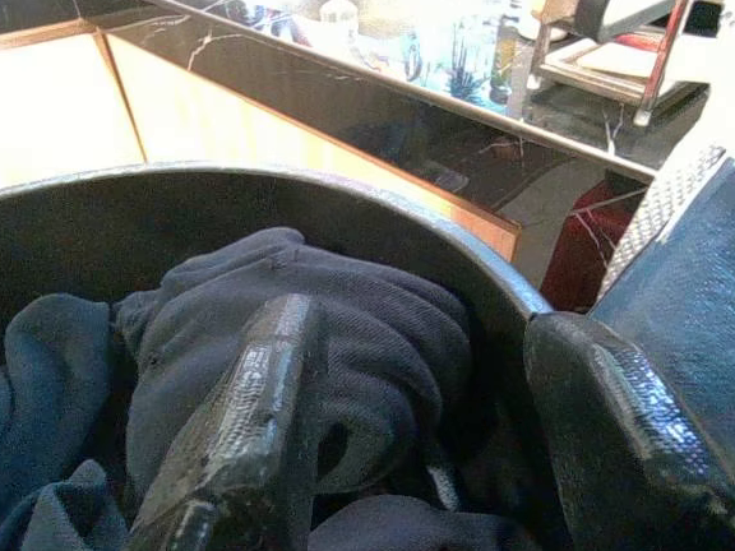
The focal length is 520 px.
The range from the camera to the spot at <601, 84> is 44.8cm.
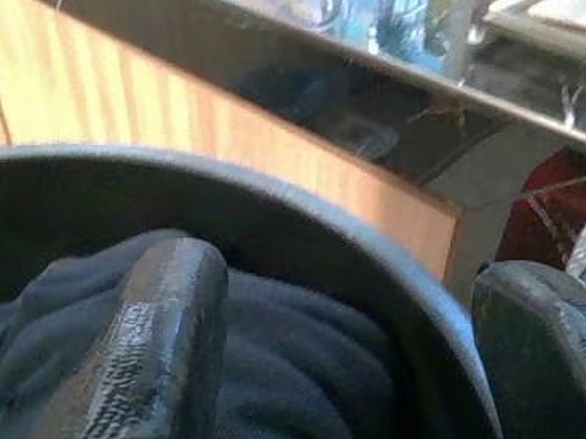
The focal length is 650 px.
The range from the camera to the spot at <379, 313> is 19.7cm.
